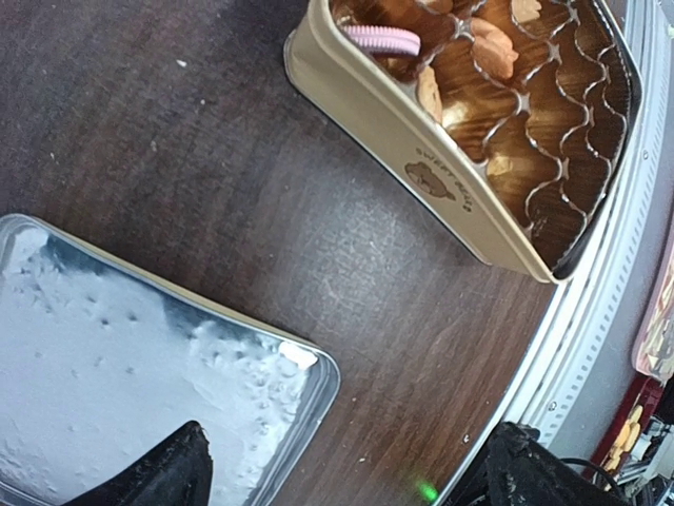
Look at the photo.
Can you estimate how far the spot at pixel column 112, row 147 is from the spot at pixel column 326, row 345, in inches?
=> about 5.6in
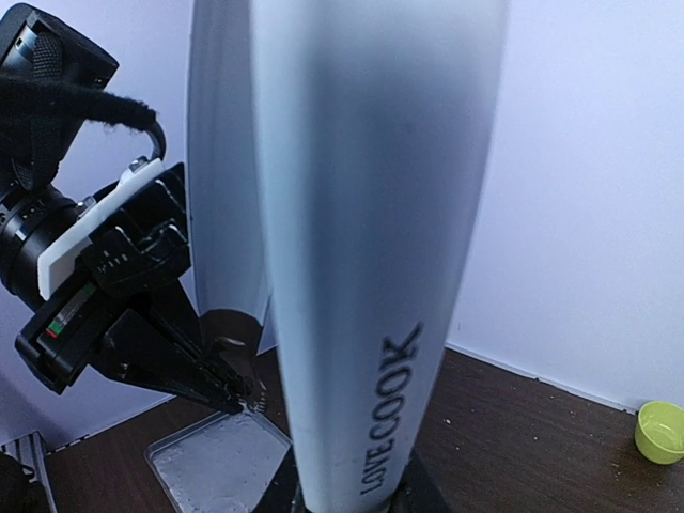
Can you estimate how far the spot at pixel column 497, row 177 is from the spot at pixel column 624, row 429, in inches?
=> about 18.6in
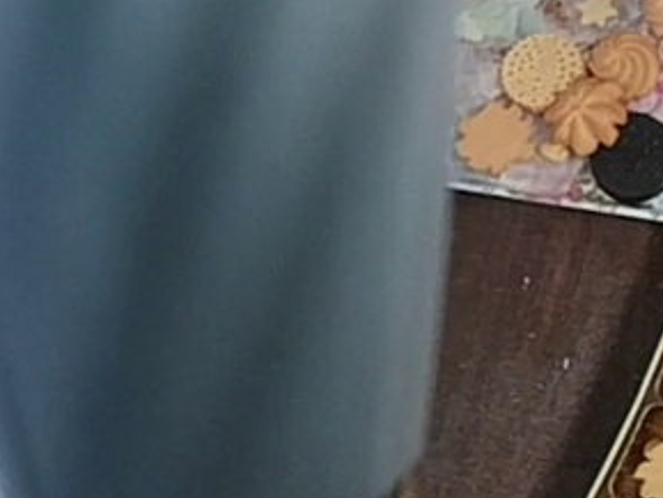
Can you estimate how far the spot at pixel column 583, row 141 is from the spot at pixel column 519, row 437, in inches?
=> about 6.0in
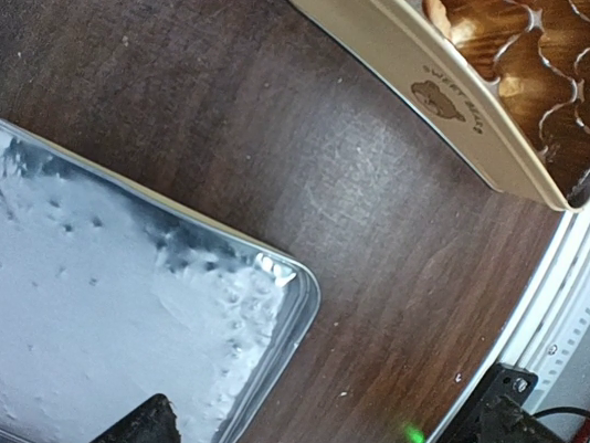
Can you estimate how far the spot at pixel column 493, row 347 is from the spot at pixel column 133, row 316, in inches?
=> about 9.3in
